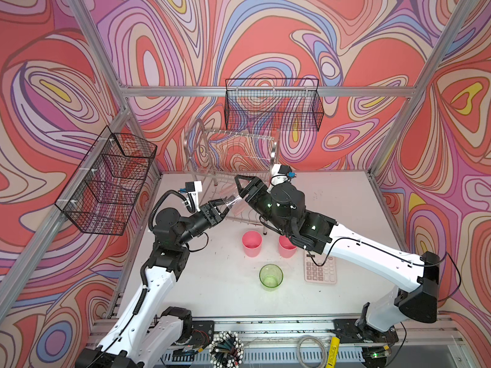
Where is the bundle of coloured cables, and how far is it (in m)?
(226, 345), 0.602 m
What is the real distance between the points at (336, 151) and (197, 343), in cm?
103.5
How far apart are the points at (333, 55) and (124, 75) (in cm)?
81.3
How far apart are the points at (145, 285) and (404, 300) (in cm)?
54.3
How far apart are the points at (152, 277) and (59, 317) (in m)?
0.370
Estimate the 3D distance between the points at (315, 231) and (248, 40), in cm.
73.5
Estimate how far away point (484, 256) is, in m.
0.660
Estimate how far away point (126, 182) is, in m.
0.955
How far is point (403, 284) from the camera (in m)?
0.432
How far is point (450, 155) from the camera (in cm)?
77.7
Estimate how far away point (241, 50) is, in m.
0.839
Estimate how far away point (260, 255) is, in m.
0.922
